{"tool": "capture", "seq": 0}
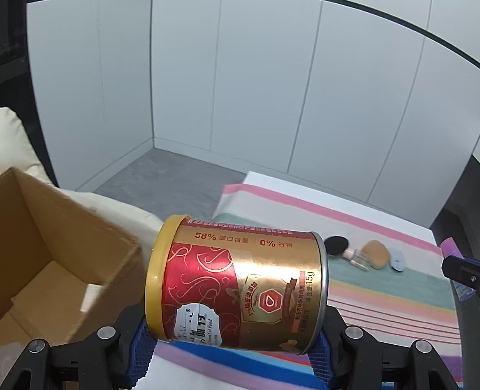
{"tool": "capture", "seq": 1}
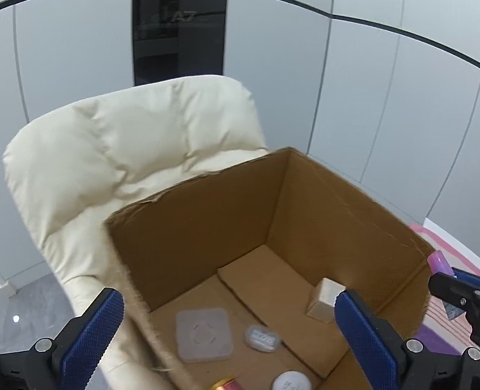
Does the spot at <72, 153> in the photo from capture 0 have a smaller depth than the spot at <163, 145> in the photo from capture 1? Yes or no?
No
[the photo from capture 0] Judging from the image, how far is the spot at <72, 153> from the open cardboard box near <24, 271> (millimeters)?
863 mm
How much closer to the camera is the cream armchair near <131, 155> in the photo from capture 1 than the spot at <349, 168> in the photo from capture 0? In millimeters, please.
801 mm
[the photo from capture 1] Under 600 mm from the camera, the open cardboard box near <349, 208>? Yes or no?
Yes
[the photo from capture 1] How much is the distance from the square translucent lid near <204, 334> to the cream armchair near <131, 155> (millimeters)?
312 mm
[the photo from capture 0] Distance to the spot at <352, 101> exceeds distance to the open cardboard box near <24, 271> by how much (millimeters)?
711 mm
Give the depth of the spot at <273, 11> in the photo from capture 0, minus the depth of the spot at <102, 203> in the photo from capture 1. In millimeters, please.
549 mm
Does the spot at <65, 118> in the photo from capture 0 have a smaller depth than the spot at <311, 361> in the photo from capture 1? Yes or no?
No
